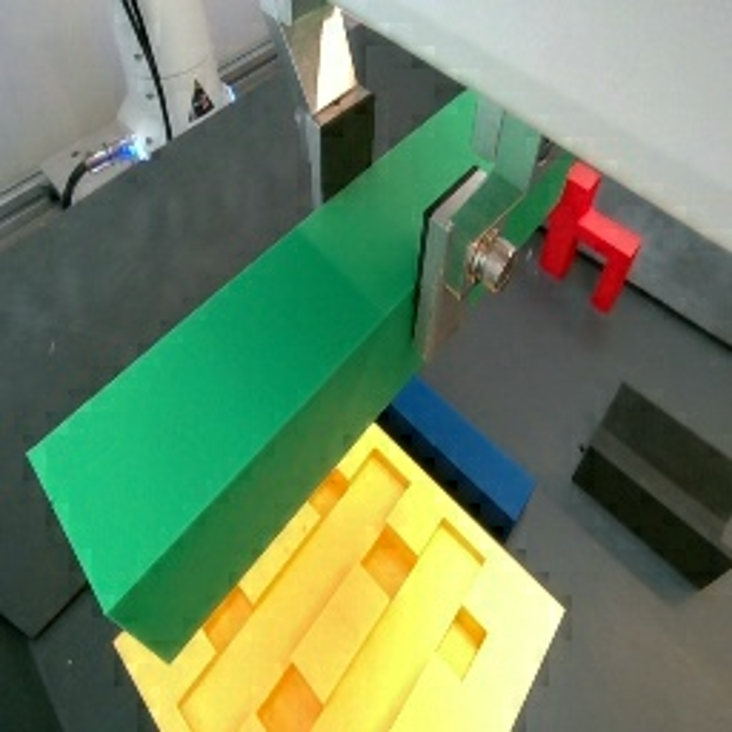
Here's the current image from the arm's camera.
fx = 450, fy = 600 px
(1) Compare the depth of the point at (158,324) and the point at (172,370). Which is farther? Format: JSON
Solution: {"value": "point at (158,324)"}
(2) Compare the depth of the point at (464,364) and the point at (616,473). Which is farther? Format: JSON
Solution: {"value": "point at (464,364)"}
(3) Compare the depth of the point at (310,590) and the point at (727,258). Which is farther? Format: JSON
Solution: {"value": "point at (727,258)"}
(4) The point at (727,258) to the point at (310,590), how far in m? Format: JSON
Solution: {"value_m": 0.526}
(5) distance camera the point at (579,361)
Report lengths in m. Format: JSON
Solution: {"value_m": 0.498}
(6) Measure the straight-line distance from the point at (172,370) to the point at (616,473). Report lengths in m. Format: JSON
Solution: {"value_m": 0.388}
